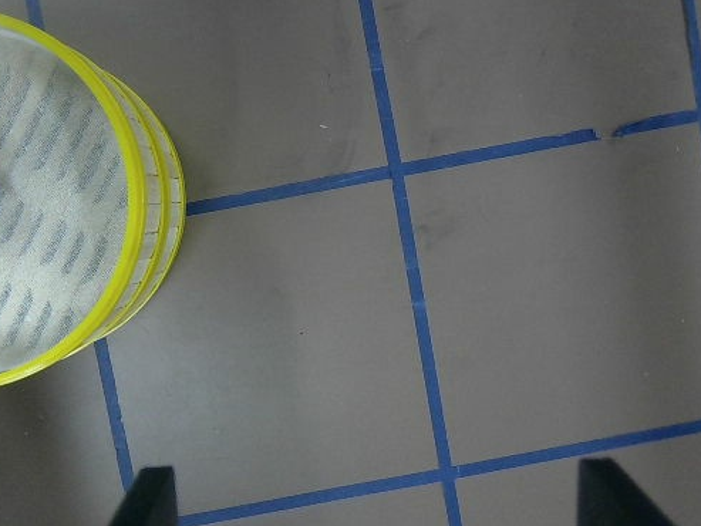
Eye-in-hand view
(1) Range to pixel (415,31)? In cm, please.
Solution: I'd say 47.9 cm.
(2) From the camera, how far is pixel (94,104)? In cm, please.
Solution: Somewhere near 39.1 cm.
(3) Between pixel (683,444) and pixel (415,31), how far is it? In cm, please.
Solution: It comes to 37.8 cm.
